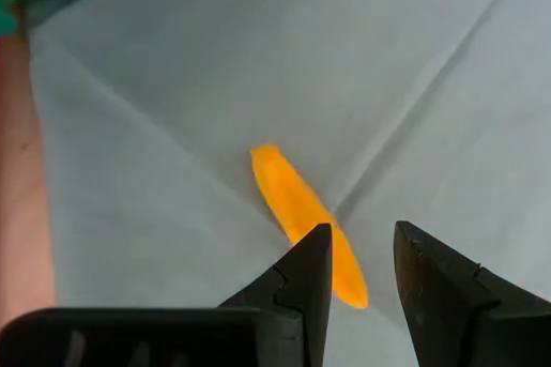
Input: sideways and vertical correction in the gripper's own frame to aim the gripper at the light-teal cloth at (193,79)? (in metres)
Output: The alignment correction needed for the light-teal cloth at (193,79) in the end effector's frame is 0.057 metres left and 0.046 metres up.
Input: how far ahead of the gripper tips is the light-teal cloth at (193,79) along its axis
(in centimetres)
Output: 3.3 centimetres ahead.
